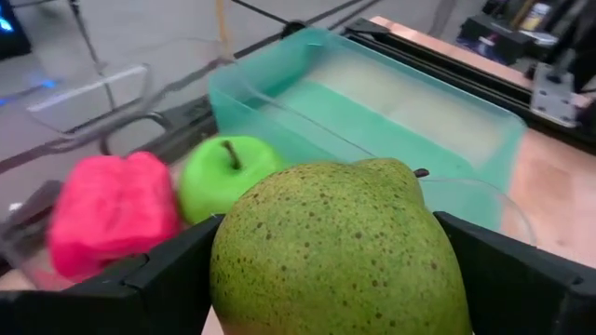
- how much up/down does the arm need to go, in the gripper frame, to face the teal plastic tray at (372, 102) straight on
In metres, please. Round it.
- 0.01 metres up
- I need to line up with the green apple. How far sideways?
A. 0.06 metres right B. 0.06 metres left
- B
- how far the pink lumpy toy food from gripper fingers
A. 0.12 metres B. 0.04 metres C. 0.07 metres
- A
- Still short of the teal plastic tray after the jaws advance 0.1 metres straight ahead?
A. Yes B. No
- A
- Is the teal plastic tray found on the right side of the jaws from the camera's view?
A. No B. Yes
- B
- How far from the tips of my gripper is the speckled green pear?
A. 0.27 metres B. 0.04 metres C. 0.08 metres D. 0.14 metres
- B
